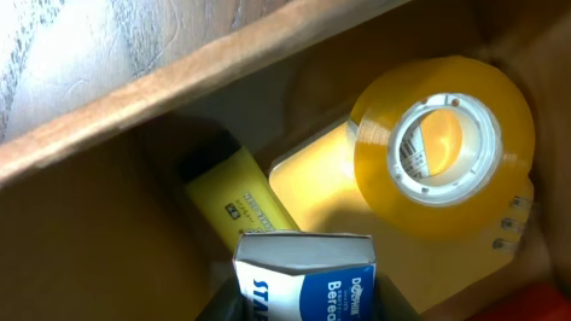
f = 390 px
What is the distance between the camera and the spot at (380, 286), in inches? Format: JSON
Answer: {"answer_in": 3.2}
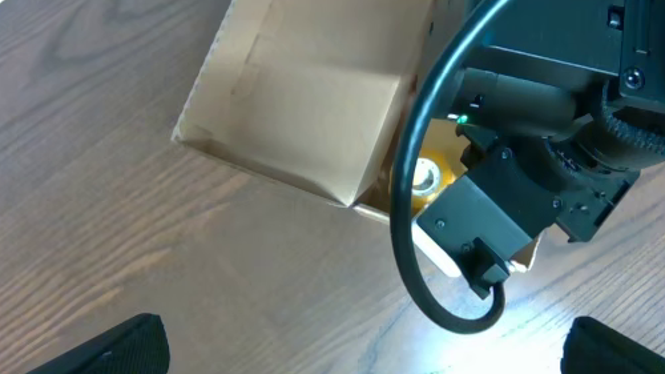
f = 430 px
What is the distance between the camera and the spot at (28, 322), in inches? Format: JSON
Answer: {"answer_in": 17.7}
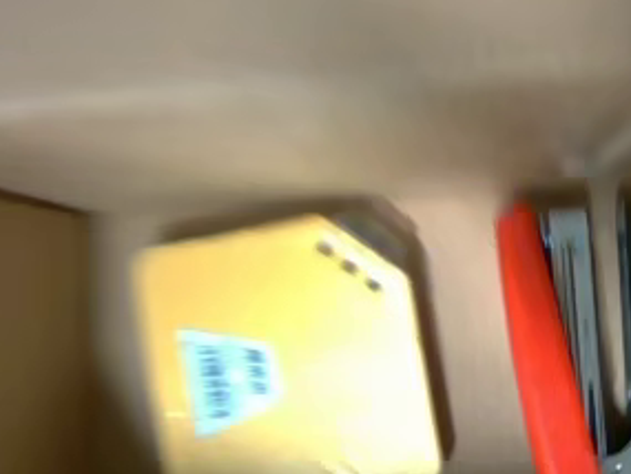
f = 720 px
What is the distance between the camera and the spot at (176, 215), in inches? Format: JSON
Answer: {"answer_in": 9.1}
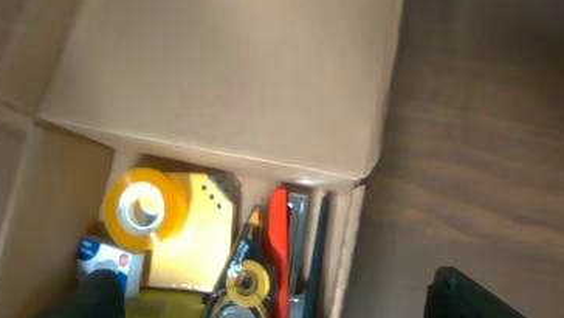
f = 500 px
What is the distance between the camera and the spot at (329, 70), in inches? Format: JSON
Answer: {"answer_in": 10.9}
